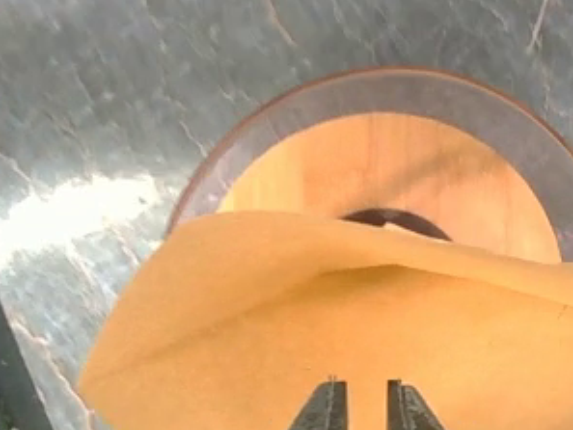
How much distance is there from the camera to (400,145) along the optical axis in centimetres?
27.2

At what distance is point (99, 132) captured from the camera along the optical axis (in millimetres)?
429

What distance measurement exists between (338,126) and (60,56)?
209 millimetres

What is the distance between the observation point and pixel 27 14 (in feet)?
1.435

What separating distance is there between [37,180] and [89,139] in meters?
0.033

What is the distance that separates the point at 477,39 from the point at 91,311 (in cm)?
23.4

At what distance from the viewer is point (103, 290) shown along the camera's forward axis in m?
0.423

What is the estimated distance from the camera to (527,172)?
0.882 ft

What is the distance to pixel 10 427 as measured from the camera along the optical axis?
1.396 feet

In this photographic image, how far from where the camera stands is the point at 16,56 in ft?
1.432

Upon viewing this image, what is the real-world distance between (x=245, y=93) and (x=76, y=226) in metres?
0.107

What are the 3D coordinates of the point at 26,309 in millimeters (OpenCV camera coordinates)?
(-128, 48, 426)

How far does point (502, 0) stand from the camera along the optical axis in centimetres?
41.4

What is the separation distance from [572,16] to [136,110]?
0.221m

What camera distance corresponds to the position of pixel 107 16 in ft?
1.421

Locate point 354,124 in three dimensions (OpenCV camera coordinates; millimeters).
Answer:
(23, -29, 274)

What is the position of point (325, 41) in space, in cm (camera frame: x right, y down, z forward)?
(2.1, -8.5, 42.2)
